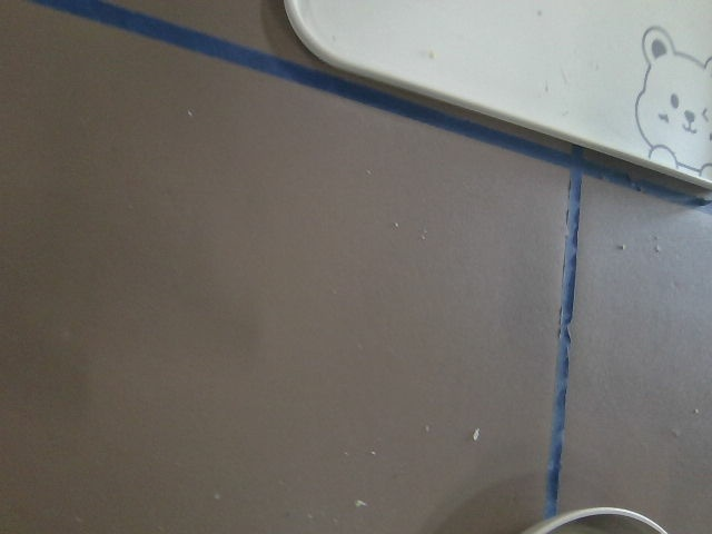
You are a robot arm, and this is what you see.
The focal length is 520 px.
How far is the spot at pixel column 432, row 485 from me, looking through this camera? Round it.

0.27 metres

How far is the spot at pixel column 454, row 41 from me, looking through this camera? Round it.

0.29 metres

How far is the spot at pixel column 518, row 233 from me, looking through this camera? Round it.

0.30 metres

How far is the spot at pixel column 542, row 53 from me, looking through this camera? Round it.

0.32 metres

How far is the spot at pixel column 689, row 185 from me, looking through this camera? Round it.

0.37 metres

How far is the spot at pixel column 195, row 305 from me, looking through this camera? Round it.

0.23 metres

